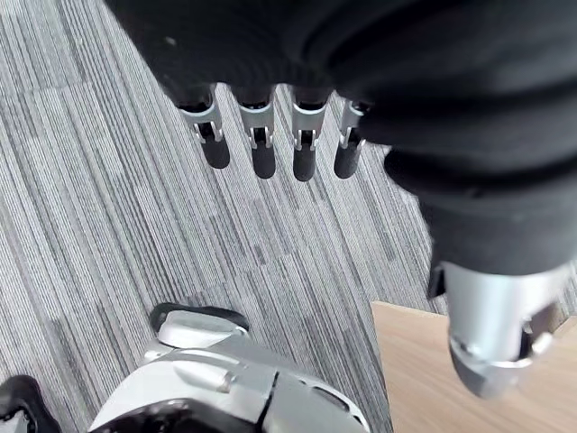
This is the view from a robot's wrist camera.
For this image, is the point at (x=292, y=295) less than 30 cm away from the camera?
no
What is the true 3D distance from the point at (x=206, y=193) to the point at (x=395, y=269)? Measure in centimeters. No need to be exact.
52 cm
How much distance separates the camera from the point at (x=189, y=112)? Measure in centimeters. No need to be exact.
11 cm
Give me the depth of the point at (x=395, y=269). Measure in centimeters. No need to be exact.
74 cm
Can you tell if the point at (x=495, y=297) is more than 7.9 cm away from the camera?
no
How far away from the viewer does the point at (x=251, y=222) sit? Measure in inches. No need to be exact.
24 in
